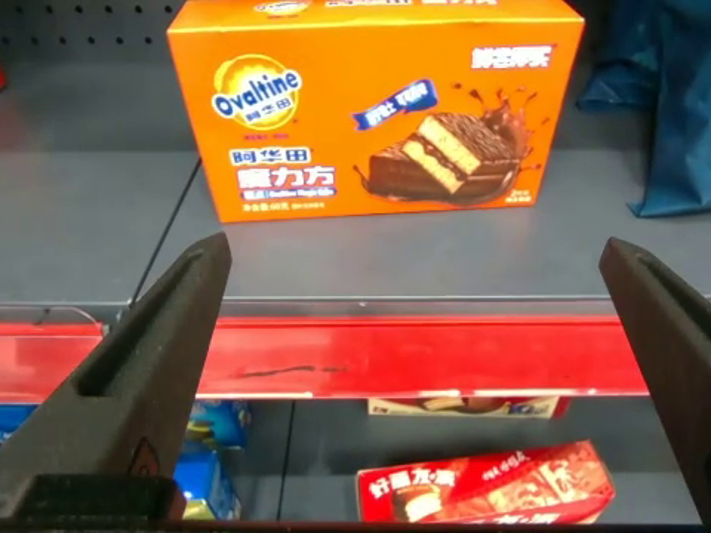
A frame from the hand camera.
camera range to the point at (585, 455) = 49.8 cm.
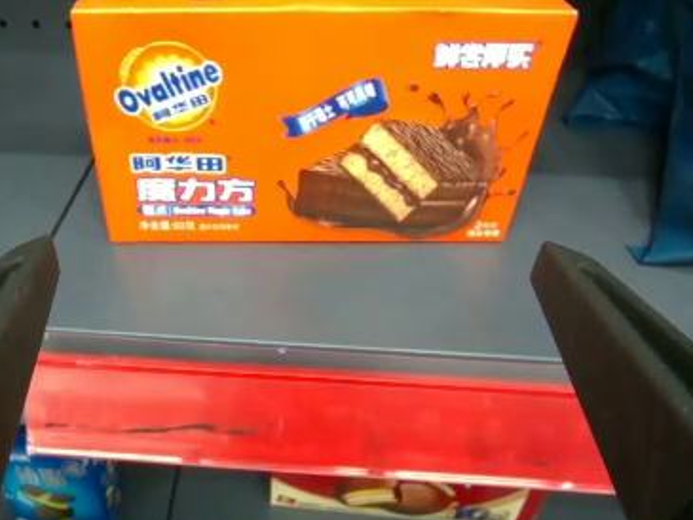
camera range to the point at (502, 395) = 23.7 cm.
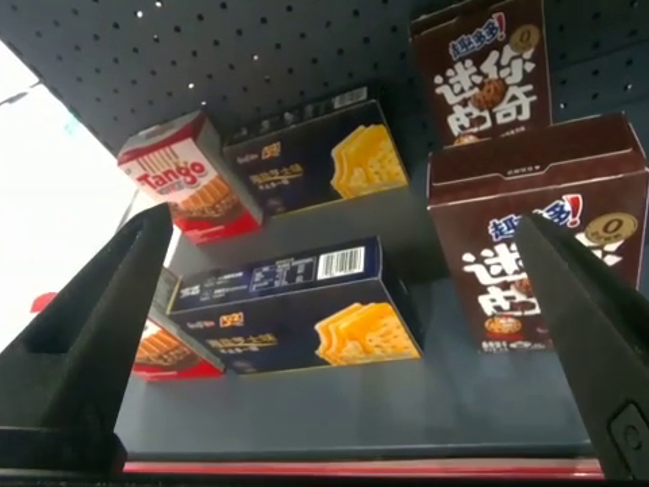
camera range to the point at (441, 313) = 35.2 cm.
